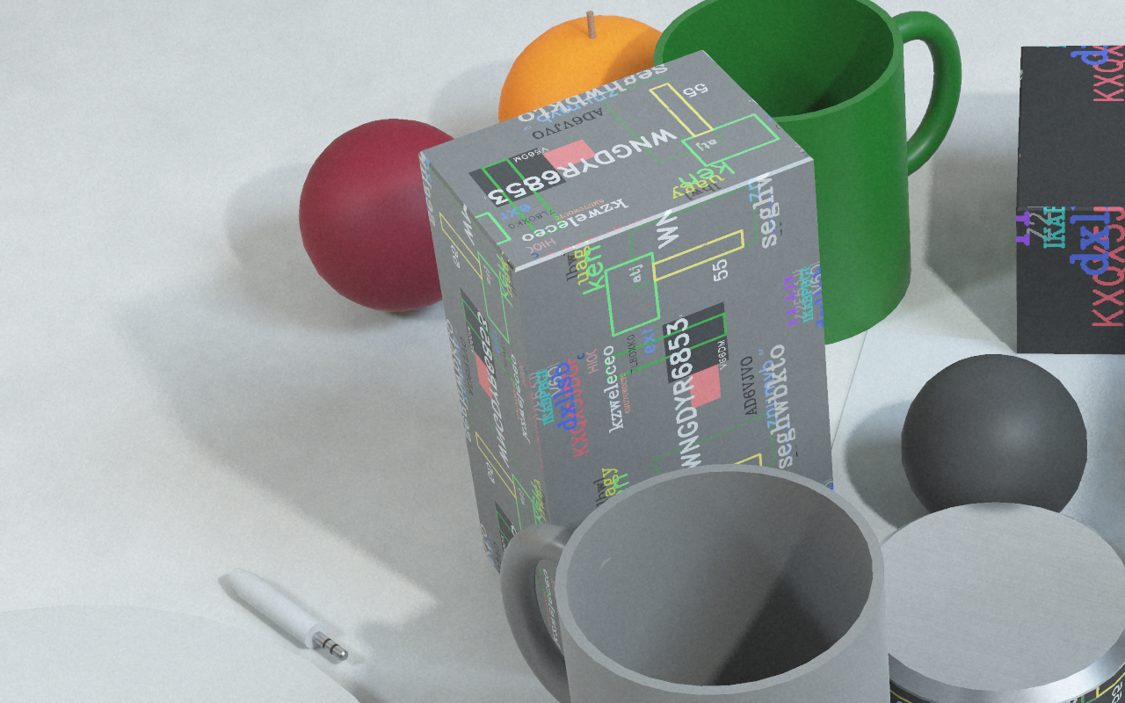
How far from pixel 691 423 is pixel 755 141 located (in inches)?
3.36

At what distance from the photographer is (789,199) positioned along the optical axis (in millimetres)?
797

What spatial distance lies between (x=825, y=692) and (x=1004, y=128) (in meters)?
0.389

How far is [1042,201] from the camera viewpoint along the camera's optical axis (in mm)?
925

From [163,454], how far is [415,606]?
0.121 metres

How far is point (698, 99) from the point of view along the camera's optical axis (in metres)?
0.820

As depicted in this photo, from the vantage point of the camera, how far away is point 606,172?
797 mm

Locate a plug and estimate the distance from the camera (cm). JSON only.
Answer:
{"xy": [283, 612], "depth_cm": 89.4}

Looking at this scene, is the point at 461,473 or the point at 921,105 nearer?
the point at 461,473

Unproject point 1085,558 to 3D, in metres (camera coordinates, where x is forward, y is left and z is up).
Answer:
(0.836, -0.152, -0.060)

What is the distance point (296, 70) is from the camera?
1.143 metres

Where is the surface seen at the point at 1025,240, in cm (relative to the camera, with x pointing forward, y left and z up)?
(93.1, -14.9, 3.6)

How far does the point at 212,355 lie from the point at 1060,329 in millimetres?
293

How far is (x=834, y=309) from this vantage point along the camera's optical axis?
97.0 cm

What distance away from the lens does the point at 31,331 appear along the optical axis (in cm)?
103.0

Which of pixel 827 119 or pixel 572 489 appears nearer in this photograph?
pixel 572 489

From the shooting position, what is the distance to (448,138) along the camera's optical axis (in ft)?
3.264
